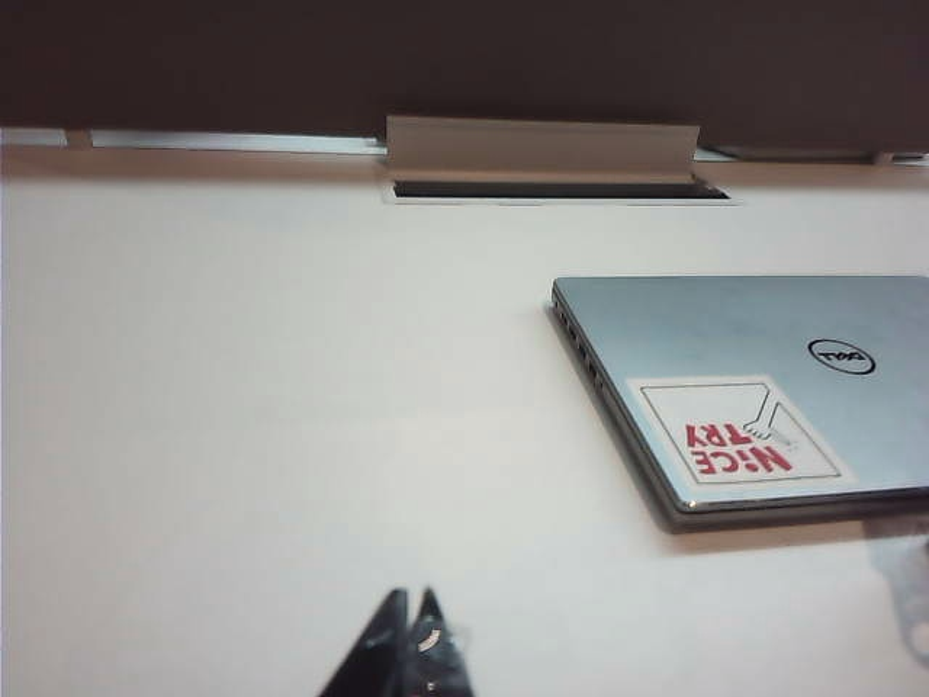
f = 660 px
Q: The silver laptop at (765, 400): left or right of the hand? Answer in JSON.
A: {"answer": "right"}
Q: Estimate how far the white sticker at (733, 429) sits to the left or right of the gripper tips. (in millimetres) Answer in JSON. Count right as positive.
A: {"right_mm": 143}
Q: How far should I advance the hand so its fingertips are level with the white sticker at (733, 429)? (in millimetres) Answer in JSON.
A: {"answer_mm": 223}
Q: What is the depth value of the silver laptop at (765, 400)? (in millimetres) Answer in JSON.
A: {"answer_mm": 376}
